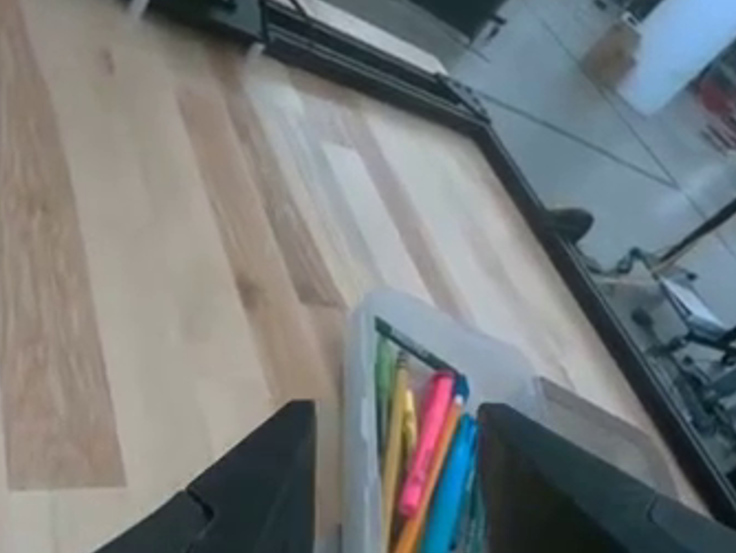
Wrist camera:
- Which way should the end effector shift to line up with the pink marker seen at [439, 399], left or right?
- Right.
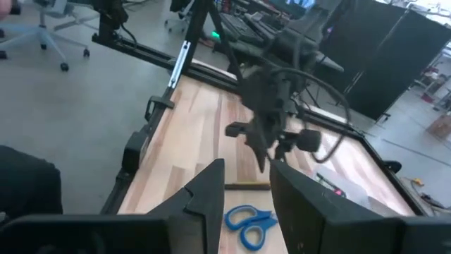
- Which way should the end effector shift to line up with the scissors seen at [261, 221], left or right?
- Right.
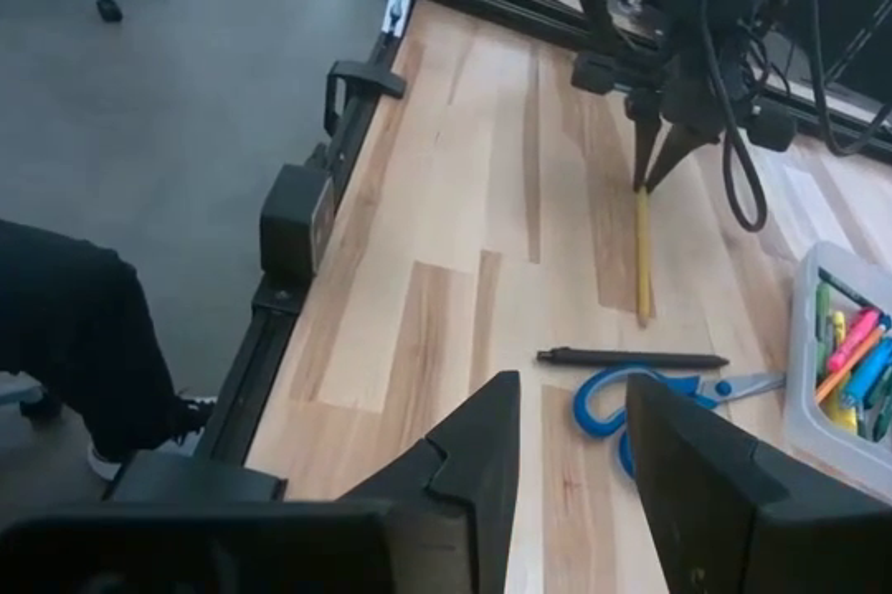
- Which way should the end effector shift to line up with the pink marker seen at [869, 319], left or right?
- Right.
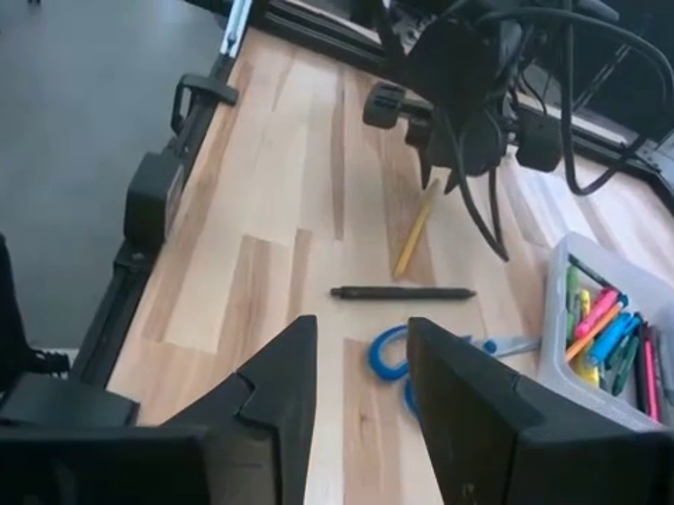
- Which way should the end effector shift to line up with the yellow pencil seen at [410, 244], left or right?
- Right.
